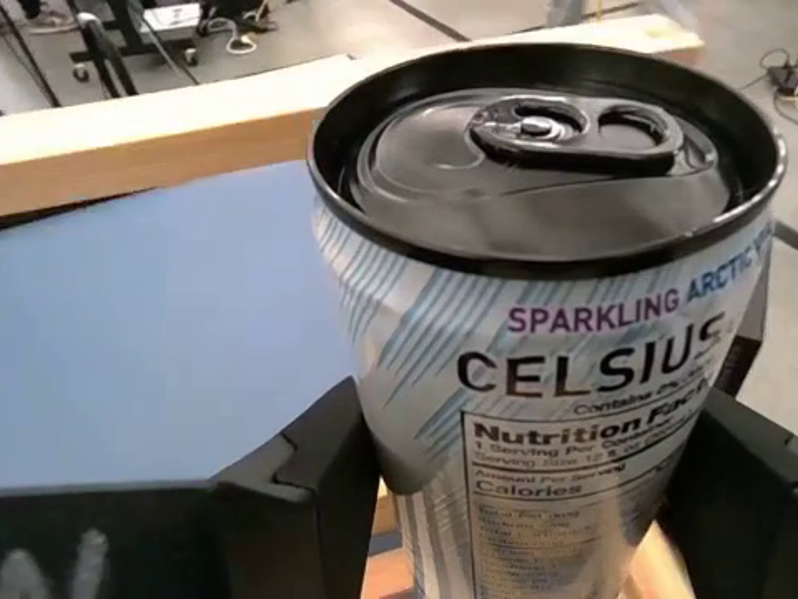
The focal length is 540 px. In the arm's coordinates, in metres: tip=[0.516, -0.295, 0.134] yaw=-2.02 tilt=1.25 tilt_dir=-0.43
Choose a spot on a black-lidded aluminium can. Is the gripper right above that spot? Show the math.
Black-lidded aluminium can: pixel (546, 175)
Where the gripper would land: (516, 393)
Offset right in the image ≈ 0.004 m
Offset up in the image ≈ -0.002 m
Image right, in the arm's axes = (cos(yaw), sin(yaw)) = (cos(-2.02), sin(-2.02)) = (-0.434, -0.901)
Image up, in the arm's axes = (-sin(yaw), cos(yaw)) = (0.901, -0.434)
Move = offset right × image right + offset up × image up = 0.004 × (-0.434, -0.901) + (-0.002) × (0.901, -0.434) = (-0.004, -0.003) m
New position = tip + move = (0.516, -0.295) + (-0.004, -0.003) = (0.512, -0.298) m
Length of the move = √((-0.004)² + (-0.003)²) = 0.005 m
Lined up (within 0.02 m)? 0.005 < 0.02, so yes
